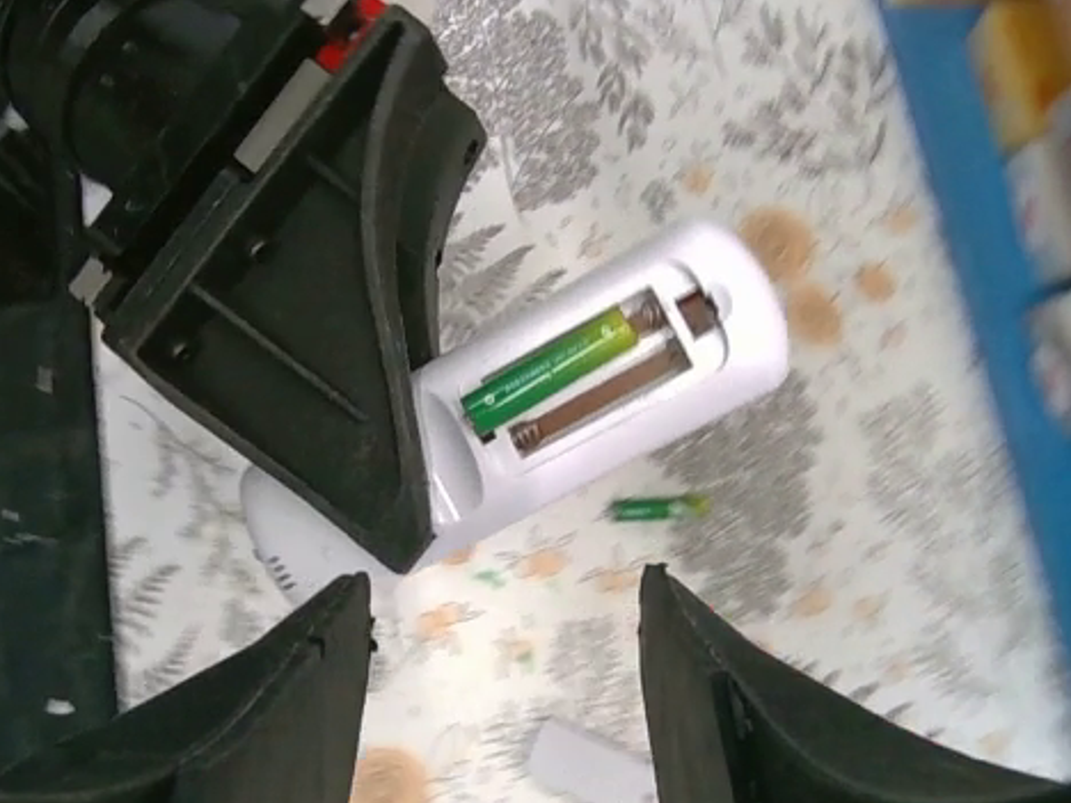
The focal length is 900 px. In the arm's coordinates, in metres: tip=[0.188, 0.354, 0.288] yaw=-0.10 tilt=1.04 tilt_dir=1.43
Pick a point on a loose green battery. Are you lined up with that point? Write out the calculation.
Loose green battery: pixel (657, 509)
Where the gripper would land if lowered straight down: (467, 616)
Offset right in the picture ≈ 0.087 m
Offset up in the picture ≈ 0.050 m
Picture right, in the arm's axes = (cos(yaw), sin(yaw)) = (cos(-0.10), sin(-0.10)) = (0.995, -0.100)
Picture up, in the arm's axes = (-sin(yaw), cos(yaw)) = (0.100, 0.995)
Move = offset right · picture right + offset up · picture up = 0.087 · (0.995, -0.100) + 0.050 · (0.100, 0.995) = (0.092, 0.041) m
Target = tip + move = (0.188, 0.354) + (0.092, 0.041) = (0.280, 0.395) m
Distance to move = √(0.092² + 0.041²) = 0.101 m
Lined up (within 0.02 m)? 0.101 ≥ 0.02, so no
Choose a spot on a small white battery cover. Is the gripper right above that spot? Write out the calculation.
Small white battery cover: pixel (586, 765)
Where the gripper would land if lowered straight down: (467, 616)
Offset right in the picture ≈ 0.054 m
Offset up in the picture ≈ -0.066 m
Picture right, in the arm's axes = (cos(yaw), sin(yaw)) = (cos(-0.10), sin(-0.10)) = (0.995, -0.100)
Picture up, in the arm's axes = (-sin(yaw), cos(yaw)) = (0.100, 0.995)
Move = offset right · picture right + offset up · picture up = 0.054 · (0.995, -0.100) + (-0.066) · (0.100, 0.995) = (0.047, -0.071) m
Target = tip + move = (0.188, 0.354) + (0.047, -0.071) = (0.235, 0.283) m
Distance to move = √(0.047² + (-0.071)²) = 0.085 m
Lined up (within 0.02 m)? 0.085 ≥ 0.02, so no
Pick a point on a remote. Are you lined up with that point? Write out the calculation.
Remote: pixel (696, 376)
Where the gripper would land if lowered straight down: (467, 616)
Offset right in the picture ≈ 0.046 m
Offset up in the picture ≈ 0.051 m
Picture right, in the arm's axes = (cos(yaw), sin(yaw)) = (cos(-0.10), sin(-0.10)) = (0.995, -0.100)
Picture up, in the arm's axes = (-sin(yaw), cos(yaw)) = (0.100, 0.995)
Move = offset right · picture right + offset up · picture up = 0.046 · (0.995, -0.100) + 0.051 · (0.100, 0.995) = (0.051, 0.046) m
Target = tip + move = (0.188, 0.354) + (0.051, 0.046) = (0.239, 0.400) m
Distance to move = √(0.051² + 0.046²) = 0.069 m
Lined up (within 0.02 m)? 0.069 ≥ 0.02, so no
